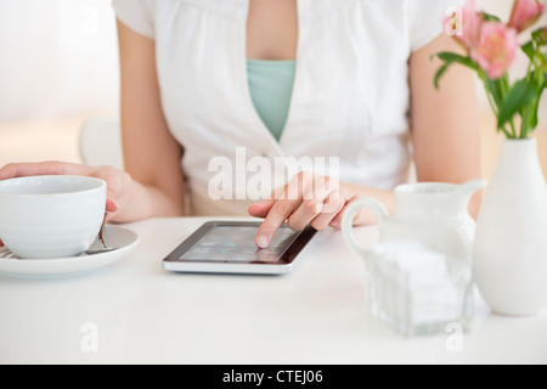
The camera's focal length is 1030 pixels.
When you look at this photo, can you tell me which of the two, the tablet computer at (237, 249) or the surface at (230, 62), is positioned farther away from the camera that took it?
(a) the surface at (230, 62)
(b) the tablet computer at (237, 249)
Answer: (a)
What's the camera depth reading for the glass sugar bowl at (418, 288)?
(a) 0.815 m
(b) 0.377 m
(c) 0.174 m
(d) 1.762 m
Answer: (a)
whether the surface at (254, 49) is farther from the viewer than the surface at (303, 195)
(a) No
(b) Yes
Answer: (b)
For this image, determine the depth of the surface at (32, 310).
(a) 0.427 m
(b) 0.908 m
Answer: (b)
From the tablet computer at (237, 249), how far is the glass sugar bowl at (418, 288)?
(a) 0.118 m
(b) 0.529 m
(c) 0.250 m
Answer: (c)
